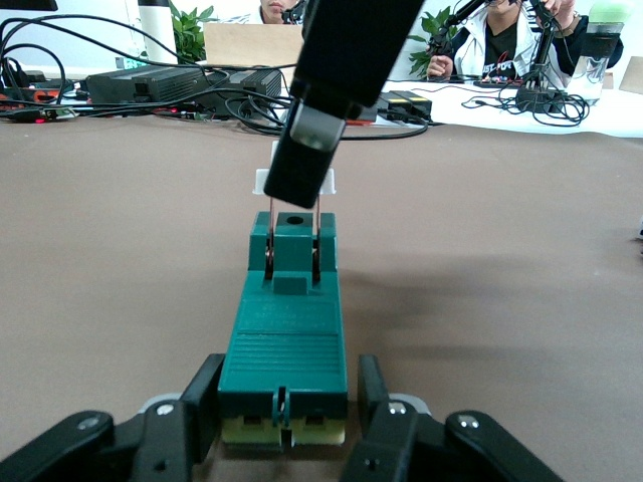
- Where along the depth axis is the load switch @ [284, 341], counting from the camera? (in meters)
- Roughly 0.147 meters.
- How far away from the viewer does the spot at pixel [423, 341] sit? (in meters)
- Estimated at 0.193 meters.
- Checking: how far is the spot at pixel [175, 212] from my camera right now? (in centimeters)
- Its depth is about 31.5 centimeters.
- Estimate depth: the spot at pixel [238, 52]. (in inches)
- I'd say 39.4 inches.
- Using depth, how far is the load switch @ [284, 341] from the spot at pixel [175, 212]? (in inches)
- 8.2 inches
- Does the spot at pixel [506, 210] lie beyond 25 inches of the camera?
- nope
